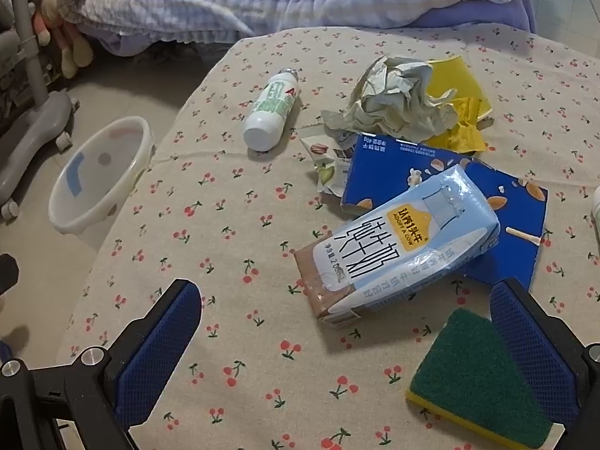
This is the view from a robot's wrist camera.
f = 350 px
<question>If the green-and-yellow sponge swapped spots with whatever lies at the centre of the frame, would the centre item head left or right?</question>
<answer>right</answer>
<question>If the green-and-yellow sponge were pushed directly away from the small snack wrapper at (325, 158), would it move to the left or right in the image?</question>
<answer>right</answer>
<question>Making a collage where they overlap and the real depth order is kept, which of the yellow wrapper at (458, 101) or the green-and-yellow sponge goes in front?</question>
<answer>the green-and-yellow sponge</answer>
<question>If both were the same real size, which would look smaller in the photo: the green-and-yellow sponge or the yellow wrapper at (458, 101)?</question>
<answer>the yellow wrapper</answer>
